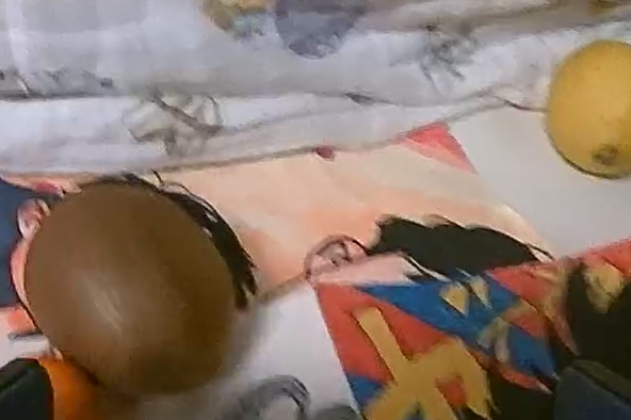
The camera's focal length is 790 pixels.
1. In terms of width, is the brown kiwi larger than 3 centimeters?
yes
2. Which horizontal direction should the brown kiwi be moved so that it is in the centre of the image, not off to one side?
right
